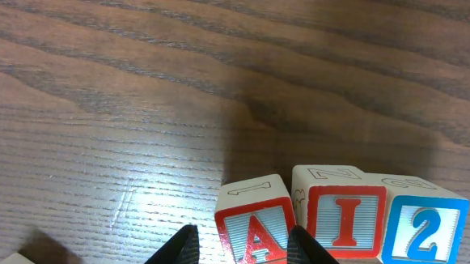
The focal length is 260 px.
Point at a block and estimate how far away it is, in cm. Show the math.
Location: (256, 222)
Edges: (219, 234), (293, 218)
Span in the image = sqrt((293 - 219)**2 + (234 - 218)**2) = 76 px
Actual span ~ 2.8 cm
Depth = focal length * actual span / span in the image = 260 * 2.8 / 76 = 9.6 cm
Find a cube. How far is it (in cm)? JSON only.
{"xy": [426, 213], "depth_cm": 9.7}
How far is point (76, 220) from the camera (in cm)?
13.1
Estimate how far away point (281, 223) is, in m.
0.096
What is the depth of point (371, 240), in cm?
9.9
